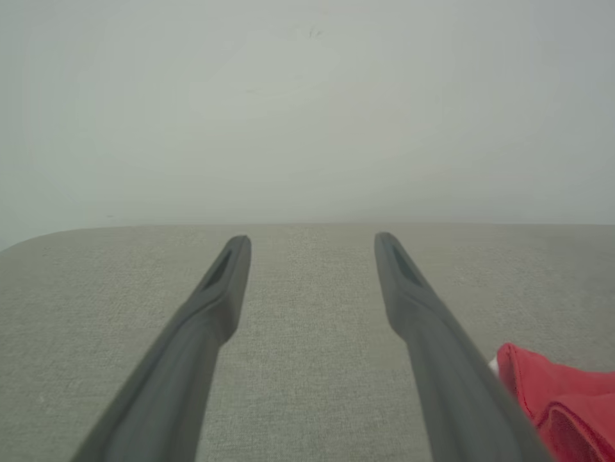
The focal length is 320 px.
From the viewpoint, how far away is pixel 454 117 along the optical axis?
21.85 inches

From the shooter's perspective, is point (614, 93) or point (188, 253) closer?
point (188, 253)

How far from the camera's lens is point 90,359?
0.806 feet

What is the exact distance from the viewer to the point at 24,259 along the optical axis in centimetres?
37.8

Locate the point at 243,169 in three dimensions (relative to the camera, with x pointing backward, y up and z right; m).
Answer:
(-0.585, 0.115, -0.117)

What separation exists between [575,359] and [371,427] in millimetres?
183

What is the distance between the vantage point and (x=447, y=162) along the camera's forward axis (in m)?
0.60

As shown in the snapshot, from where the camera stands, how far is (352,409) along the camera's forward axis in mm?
210

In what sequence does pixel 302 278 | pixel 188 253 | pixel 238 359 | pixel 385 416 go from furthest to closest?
pixel 188 253
pixel 302 278
pixel 238 359
pixel 385 416

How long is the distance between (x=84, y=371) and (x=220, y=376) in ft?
0.33

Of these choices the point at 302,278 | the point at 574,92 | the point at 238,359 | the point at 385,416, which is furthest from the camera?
the point at 574,92

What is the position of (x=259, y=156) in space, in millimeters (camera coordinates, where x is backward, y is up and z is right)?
(-575, 136, -87)

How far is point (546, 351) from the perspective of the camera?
0.25m

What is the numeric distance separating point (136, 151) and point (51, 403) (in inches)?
17.74

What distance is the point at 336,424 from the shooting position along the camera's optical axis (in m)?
0.20

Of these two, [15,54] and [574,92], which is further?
[574,92]

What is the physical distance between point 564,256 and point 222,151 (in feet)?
1.79

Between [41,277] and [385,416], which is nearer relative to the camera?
[385,416]

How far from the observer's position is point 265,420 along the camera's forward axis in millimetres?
205

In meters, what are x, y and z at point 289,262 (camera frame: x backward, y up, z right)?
(-0.358, -0.035, -0.019)

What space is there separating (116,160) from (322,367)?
21.02 inches

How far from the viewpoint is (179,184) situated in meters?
0.59

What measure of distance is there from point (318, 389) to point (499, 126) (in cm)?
58.8
